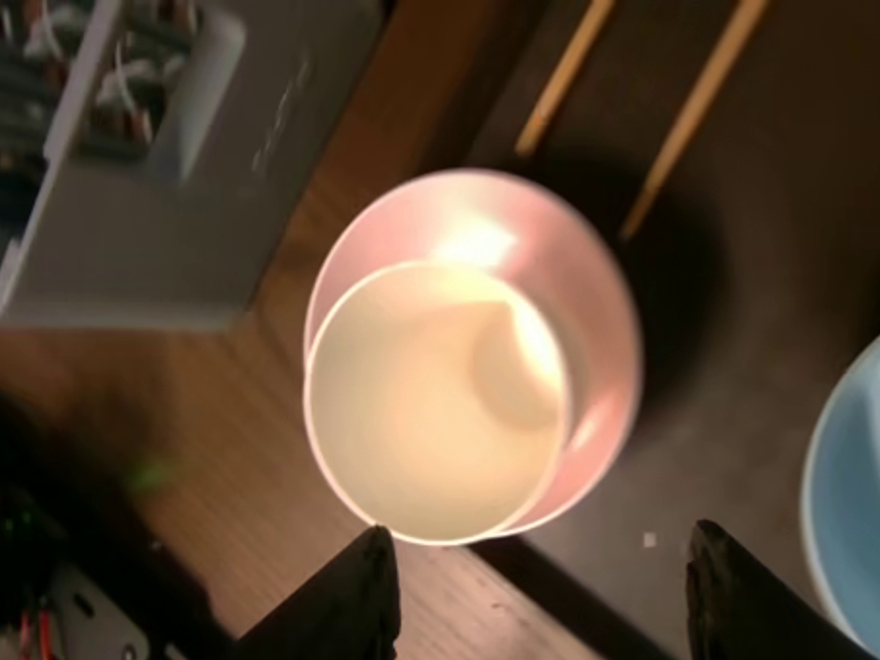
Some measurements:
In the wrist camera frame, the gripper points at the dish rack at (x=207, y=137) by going up.
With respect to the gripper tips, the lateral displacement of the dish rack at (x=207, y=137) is 11.6 centimetres left.
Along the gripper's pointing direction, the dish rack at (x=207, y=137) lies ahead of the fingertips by 16.3 centimetres.
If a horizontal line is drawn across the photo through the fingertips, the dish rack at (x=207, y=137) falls above it.
